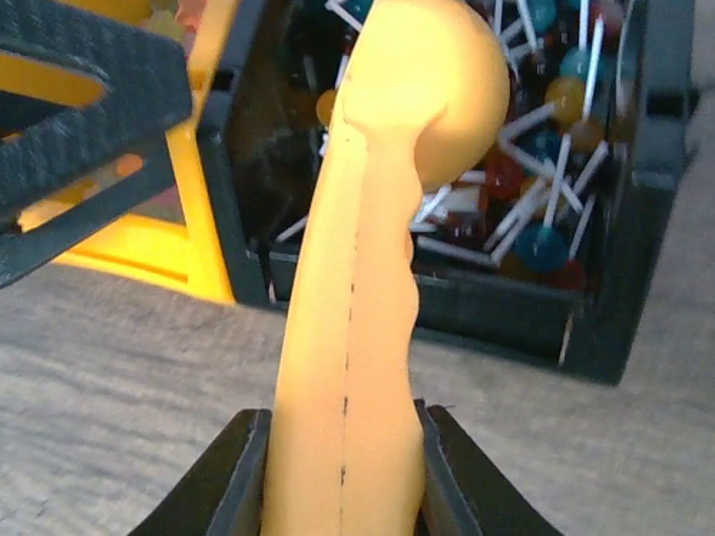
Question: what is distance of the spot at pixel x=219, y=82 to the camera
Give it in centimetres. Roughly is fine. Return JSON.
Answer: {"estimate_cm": 16}

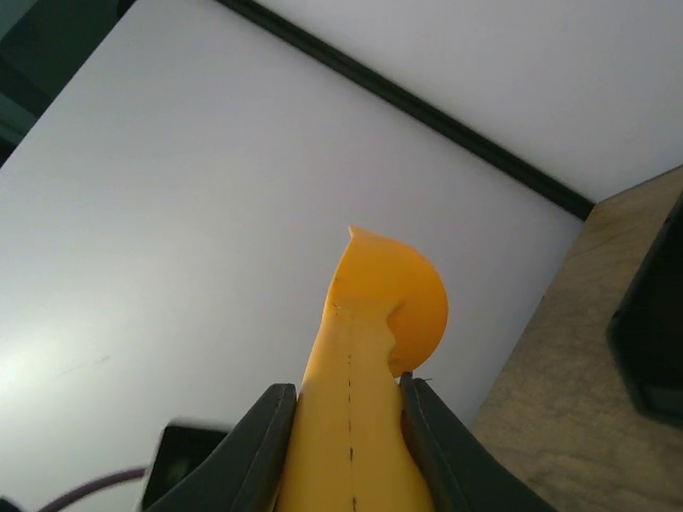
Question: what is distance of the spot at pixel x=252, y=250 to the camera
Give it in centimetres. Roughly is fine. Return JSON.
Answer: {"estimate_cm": 74}

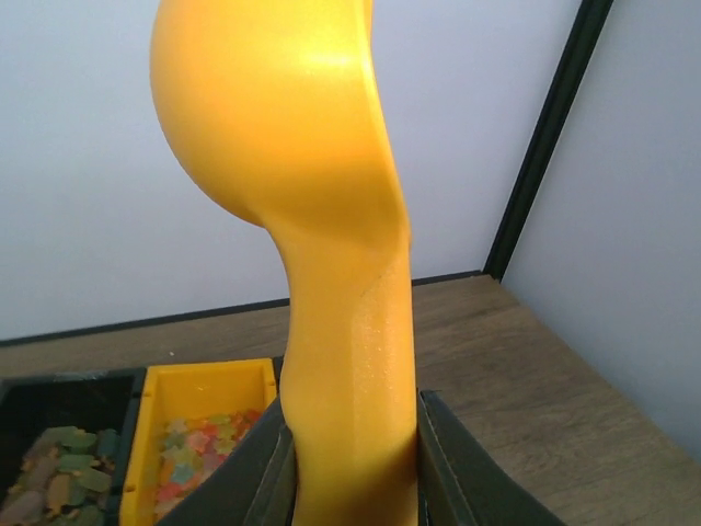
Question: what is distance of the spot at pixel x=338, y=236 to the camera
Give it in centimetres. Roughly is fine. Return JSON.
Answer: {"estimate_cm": 8}

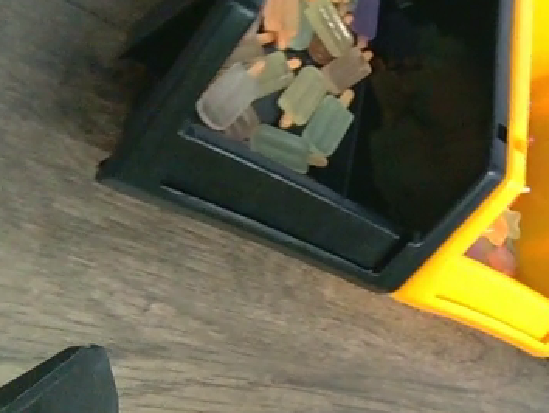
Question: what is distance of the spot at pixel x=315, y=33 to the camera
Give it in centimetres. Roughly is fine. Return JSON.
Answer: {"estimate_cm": 26}

